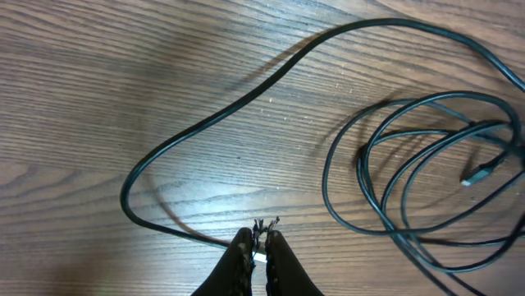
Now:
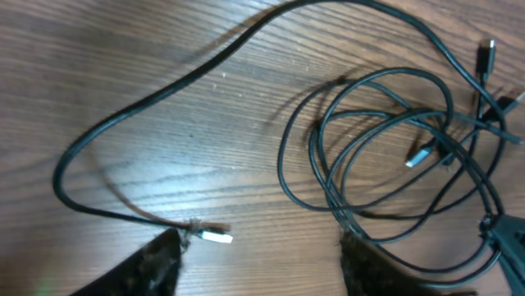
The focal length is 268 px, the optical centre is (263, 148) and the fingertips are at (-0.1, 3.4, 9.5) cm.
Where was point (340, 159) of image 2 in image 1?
[394, 181]
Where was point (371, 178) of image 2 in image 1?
[417, 199]
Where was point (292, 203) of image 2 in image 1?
[337, 224]
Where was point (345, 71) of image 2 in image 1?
[390, 92]
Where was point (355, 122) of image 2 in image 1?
[400, 142]
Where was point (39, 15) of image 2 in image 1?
[115, 55]
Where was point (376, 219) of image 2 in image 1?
[428, 244]
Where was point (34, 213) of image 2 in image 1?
[98, 228]
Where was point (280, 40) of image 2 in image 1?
[323, 65]
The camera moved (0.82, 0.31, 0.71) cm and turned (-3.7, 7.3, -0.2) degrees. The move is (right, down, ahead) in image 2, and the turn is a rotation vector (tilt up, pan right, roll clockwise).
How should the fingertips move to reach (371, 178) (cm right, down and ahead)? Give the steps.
Same point in image 1: (417, 199)
Lens distortion: small
Corrected for the turn = (417, 199) rotated by (3.7, -7.3, 0.2) degrees = (373, 179)
Disparity in x = 373 - 371 = 2 px, too small to triangulate
Depth ≈ 28.0 cm
Right of the camera = (x - centre x) * depth / focal length = (371 - 263) * 28.0 / 268 = 11.3 cm
Down from the camera = (y - centre y) * depth / focal length = (178 - 148) * 28.0 / 268 = 3.1 cm
Offset = (right, down, depth) - fingertips = (11.3, 3.1, 28.0) - (-0.1, 3.4, 9.5) = (11.4, -0.3, 18.5) cm
Is that point where the fingertips would close? no
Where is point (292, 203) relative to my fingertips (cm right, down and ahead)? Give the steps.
Same point in image 1: (337, 224)
Lens distortion: small
Corrected for the turn = (337, 224) rotated by (3.7, -7.3, 0.2) degrees = (300, 204)
Disparity in x = 300 - 292 = 8 px, too small to triangulate
Depth ≈ 27.0 cm
Right of the camera = (x - centre x) * depth / focal length = (292 - 263) * 27.0 / 268 = 2.9 cm
Down from the camera = (y - centre y) * depth / focal length = (203 - 148) * 27.0 / 268 = 5.5 cm
Offset = (right, down, depth) - fingertips = (2.9, 5.5, 27.0) - (-0.1, 3.4, 9.5) = (3.0, 2.1, 17.5) cm
Is that point where the fingertips would close? no
